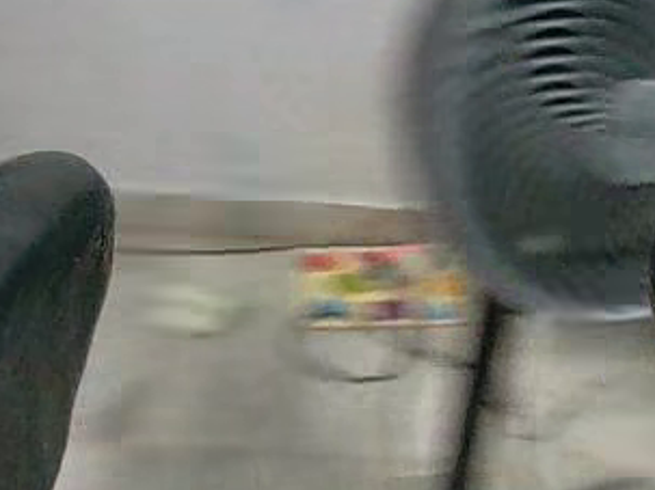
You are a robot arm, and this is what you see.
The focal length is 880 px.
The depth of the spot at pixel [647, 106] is 46.0 cm.
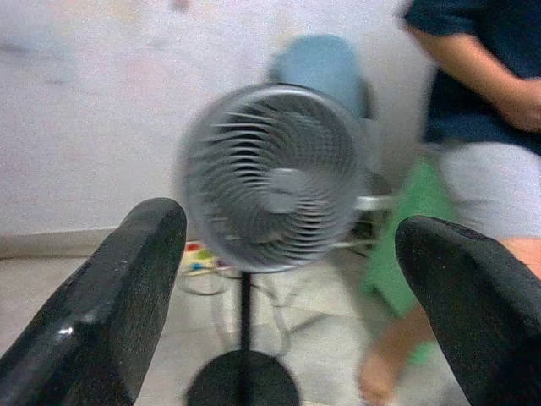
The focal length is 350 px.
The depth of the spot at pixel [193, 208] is 41.5 cm.
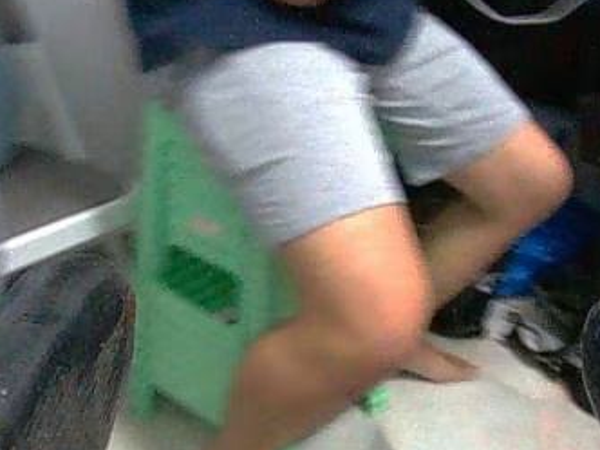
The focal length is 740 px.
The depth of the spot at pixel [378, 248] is 73.6 cm.
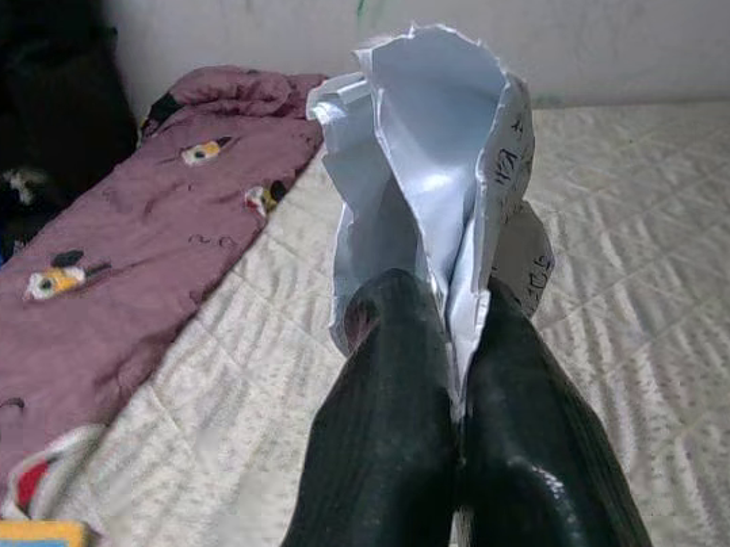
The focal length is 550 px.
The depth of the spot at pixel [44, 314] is 80.0 cm.
